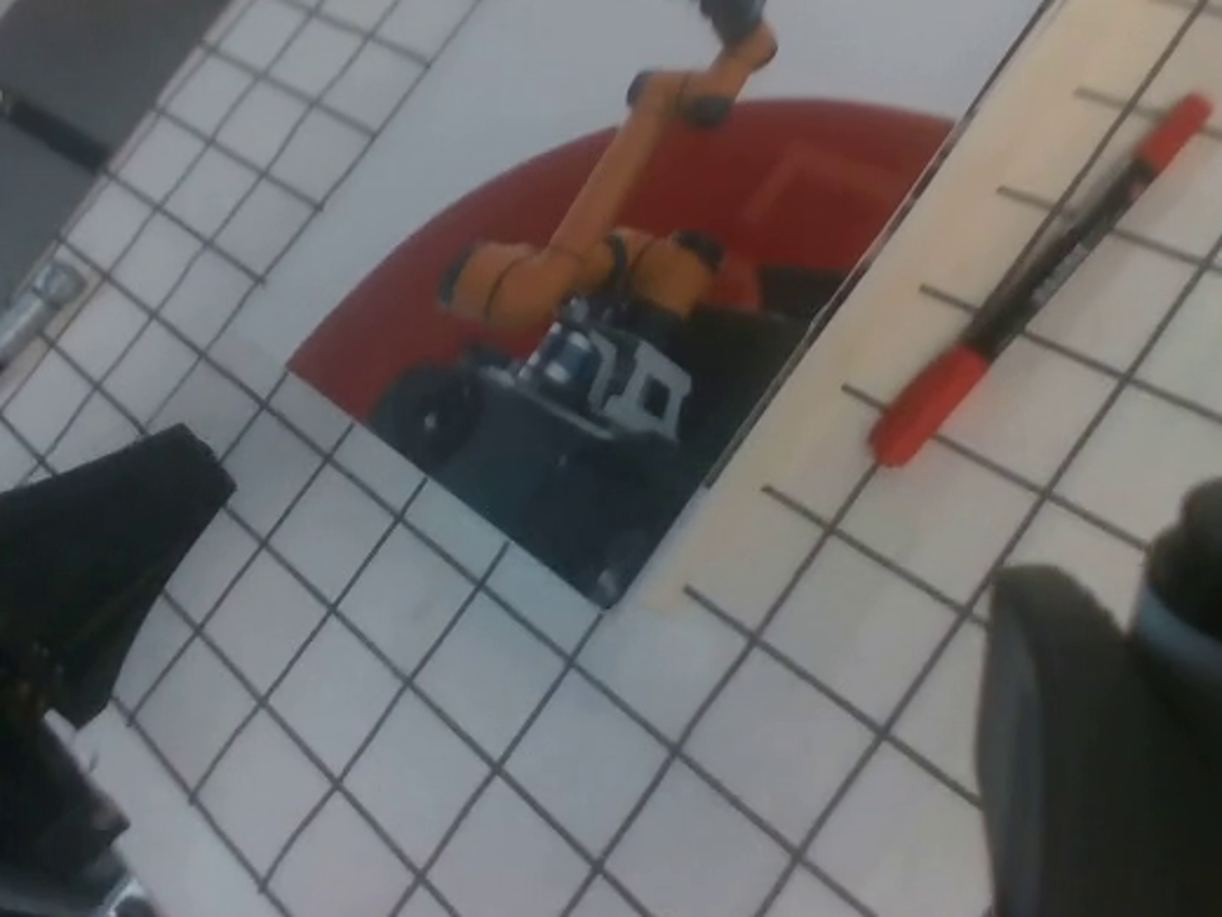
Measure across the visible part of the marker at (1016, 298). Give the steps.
Actual size ≈ 14.2 cm
Edges: (876, 459), (1195, 95)
Size in the image = √((1195 - 876)² + (459 - 95)²) = 484 px
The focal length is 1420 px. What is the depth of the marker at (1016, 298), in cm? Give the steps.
Distance = focal length · actual size / size in the image = 1420 · 14.2 / 484 = 41.7 cm
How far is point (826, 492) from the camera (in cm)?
42.3
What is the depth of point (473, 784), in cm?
43.6
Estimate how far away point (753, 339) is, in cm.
41.1
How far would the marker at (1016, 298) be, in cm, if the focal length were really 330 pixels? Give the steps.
Distance = focal length · actual size / size in the image = 330 · 14.2 / 484 = 9.7 cm
